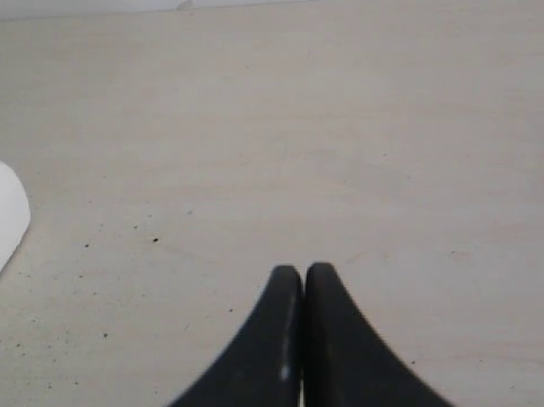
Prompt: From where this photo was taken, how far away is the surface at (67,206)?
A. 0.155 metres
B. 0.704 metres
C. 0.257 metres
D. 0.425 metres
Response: D.

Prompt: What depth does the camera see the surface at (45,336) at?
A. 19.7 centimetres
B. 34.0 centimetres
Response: B.

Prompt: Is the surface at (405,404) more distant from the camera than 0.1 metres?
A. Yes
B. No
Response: B.

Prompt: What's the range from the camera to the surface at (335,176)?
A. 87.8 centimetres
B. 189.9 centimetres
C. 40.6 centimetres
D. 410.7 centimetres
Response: C.

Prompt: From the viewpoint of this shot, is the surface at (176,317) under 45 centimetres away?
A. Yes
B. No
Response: A.

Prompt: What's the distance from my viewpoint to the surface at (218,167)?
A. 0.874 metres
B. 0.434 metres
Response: B.

